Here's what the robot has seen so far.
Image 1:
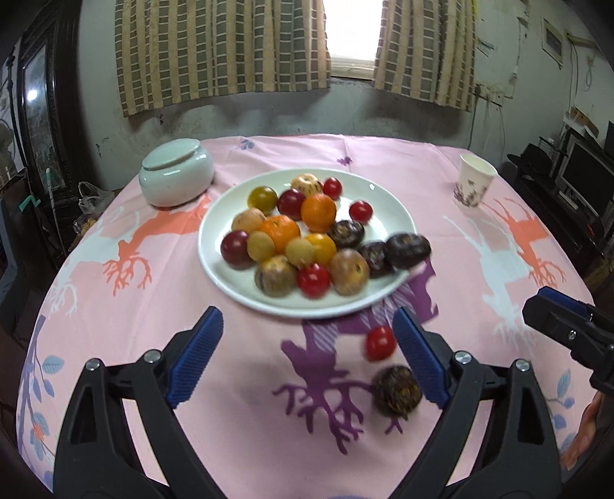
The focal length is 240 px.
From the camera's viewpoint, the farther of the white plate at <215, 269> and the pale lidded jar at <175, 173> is the pale lidded jar.
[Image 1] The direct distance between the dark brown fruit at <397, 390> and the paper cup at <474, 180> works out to 0.328 m.
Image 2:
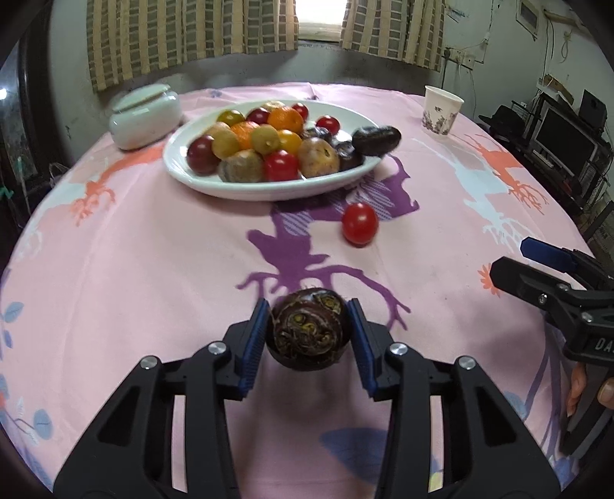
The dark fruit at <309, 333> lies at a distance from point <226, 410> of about 0.066 m.
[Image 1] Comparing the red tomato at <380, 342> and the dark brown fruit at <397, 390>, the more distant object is the red tomato.
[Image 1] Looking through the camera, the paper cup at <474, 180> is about 0.297 m away.
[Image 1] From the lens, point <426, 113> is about 0.852 m away.
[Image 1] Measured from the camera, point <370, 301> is 0.185 m away.
